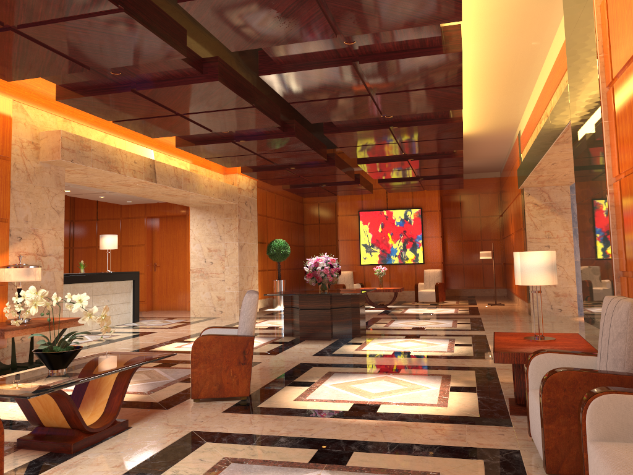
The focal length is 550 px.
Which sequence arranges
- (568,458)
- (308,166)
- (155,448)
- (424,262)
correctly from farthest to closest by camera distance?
(424,262)
(308,166)
(155,448)
(568,458)

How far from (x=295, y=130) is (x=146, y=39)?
163 inches

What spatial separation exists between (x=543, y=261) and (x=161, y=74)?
14.5 ft

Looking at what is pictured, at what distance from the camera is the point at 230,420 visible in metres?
4.33

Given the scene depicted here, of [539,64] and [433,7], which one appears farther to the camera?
[539,64]

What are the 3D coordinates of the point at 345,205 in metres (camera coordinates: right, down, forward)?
(0.94, -0.32, 17.61)

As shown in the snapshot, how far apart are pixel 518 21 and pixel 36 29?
17.9 feet

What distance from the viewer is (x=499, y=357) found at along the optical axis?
402 centimetres

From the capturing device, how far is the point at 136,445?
3776 mm

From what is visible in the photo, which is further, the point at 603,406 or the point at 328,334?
the point at 328,334

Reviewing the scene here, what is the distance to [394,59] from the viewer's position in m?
5.63

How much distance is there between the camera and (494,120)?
1177 centimetres

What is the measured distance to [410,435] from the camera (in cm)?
384

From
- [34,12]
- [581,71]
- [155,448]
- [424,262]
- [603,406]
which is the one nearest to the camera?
[603,406]

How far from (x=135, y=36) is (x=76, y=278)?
6932 mm

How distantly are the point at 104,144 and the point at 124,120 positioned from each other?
104 cm

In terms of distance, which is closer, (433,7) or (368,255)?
(433,7)

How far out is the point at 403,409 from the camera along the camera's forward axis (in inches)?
178

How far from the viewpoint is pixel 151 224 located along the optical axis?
15.9 meters

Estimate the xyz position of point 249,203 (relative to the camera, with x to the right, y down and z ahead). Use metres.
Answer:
(-1.74, -0.32, 14.24)

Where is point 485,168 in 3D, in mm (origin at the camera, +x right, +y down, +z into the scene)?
(5520, -1535, 17886)

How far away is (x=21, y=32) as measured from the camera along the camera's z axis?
4833 mm

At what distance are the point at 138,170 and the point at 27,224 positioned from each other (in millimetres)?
2329
